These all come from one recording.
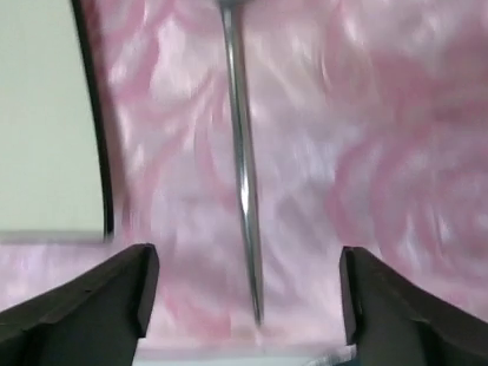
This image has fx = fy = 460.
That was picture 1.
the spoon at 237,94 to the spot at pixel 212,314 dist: 0.12 m
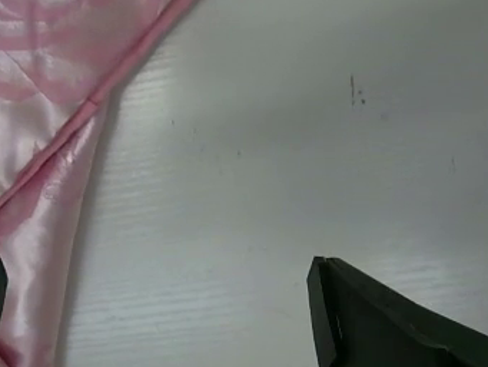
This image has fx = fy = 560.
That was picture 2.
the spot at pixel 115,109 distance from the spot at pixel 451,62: 0.14 m
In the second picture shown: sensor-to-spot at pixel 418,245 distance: 0.27 m
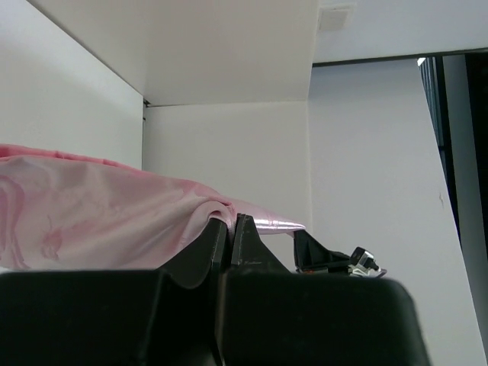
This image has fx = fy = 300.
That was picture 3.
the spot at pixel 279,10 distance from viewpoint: 0.58 m
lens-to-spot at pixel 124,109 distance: 0.89 m
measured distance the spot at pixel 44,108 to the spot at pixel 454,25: 0.94 m
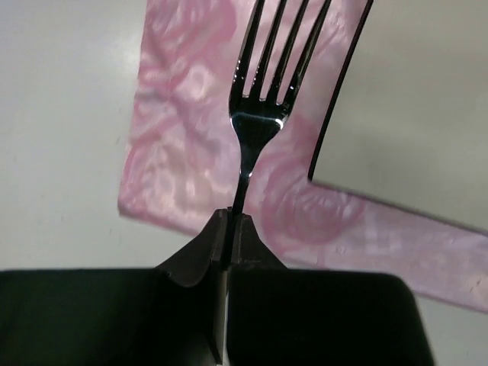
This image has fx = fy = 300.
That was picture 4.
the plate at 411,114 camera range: 0.24 m
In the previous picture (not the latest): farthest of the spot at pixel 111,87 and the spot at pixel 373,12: the spot at pixel 111,87
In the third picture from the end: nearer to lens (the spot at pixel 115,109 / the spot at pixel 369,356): the spot at pixel 369,356
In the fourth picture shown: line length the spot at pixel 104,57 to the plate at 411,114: 0.25 m
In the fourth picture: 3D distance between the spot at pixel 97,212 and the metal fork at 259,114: 0.23 m
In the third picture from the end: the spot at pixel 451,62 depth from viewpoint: 0.24 m
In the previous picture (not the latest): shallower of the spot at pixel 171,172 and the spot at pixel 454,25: the spot at pixel 454,25
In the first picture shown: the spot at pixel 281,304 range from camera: 0.24 m
